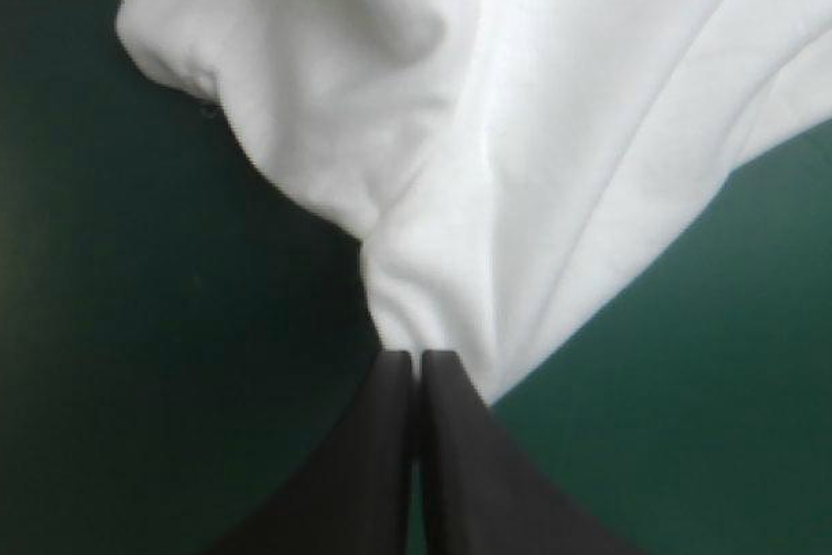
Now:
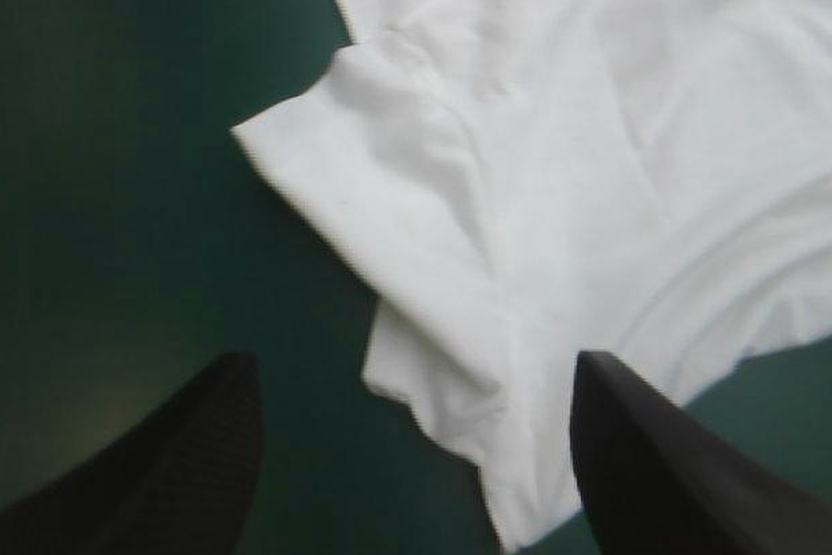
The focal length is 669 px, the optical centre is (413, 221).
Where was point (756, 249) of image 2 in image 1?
out of view
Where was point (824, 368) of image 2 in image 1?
out of view
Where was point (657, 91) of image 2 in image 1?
out of view
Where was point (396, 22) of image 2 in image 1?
out of view
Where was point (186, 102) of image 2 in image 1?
out of view
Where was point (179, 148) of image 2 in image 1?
out of view
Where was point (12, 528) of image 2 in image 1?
on the gripper
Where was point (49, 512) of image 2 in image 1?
on the gripper
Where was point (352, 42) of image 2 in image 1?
out of view
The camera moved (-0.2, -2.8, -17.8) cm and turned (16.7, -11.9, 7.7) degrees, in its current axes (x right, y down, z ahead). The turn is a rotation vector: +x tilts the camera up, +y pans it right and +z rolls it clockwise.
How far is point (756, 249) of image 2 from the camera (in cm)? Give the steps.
Match in image 1: out of view, so can't triangulate
Depth by eye ≈ 34.3 cm
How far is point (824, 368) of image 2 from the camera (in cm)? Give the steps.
Match in image 1: out of view, so can't triangulate
Depth by eye ≈ 33.3 cm
